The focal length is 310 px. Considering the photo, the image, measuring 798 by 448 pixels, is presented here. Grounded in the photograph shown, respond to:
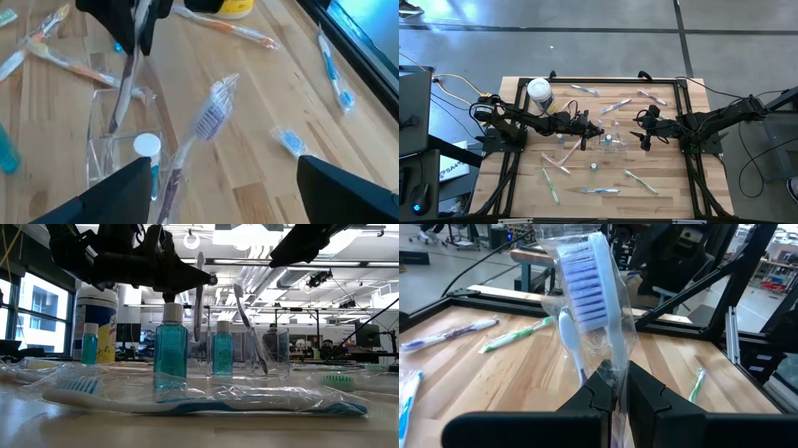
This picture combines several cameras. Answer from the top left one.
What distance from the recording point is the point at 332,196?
83 millimetres

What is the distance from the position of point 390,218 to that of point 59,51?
1.517ft

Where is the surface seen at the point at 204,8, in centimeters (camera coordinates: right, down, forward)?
(0.5, -10.0, 29.1)

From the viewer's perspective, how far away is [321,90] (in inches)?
18.00

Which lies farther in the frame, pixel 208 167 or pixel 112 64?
pixel 112 64

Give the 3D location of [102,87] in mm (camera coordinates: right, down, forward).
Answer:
(-130, -32, 408)

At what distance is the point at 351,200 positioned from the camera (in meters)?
0.075

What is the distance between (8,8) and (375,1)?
9.215 ft

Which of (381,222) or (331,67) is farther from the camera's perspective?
(331,67)

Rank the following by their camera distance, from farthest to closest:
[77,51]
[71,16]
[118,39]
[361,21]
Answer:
1. [361,21]
2. [71,16]
3. [77,51]
4. [118,39]

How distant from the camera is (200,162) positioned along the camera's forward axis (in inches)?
14.06

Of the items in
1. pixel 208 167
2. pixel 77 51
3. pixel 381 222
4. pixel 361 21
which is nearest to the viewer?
pixel 381 222

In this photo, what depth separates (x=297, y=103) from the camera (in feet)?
1.431

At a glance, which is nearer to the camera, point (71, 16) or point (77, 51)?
point (77, 51)

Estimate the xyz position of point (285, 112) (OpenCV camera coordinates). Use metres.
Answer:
(0.119, 0.001, 0.422)

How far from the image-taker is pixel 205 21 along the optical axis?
1.713ft

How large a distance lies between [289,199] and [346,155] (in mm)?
108

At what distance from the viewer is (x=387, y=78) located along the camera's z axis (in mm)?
466

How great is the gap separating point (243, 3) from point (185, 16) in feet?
0.332

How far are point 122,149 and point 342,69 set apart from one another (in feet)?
1.209

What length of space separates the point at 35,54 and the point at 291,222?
0.395 m

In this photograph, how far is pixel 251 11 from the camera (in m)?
0.571

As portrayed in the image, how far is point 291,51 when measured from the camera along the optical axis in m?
0.508
